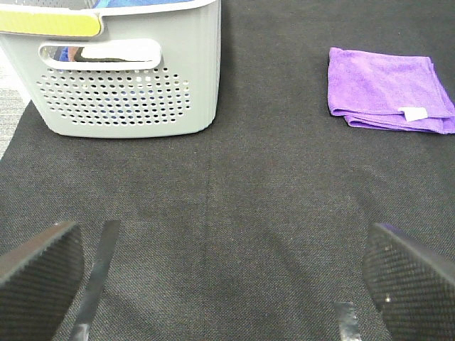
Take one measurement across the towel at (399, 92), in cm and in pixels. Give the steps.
True span ≈ 17.0 cm
Endpoints: (328, 85), (448, 97)
Apparent span = sqrt((448 - 328)^2 + (97 - 85)^2) = 121 px
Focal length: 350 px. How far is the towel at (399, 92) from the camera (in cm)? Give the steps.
Distance = focal length * true span / apparent span = 350 * 17.0 / 121 = 49.2 cm
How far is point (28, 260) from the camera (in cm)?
8.2
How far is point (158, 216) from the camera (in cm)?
39.4
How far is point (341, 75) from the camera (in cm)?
53.1
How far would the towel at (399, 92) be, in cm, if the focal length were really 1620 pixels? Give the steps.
Distance = focal length * true span / apparent span = 1620 * 17.0 / 121 = 227.6 cm
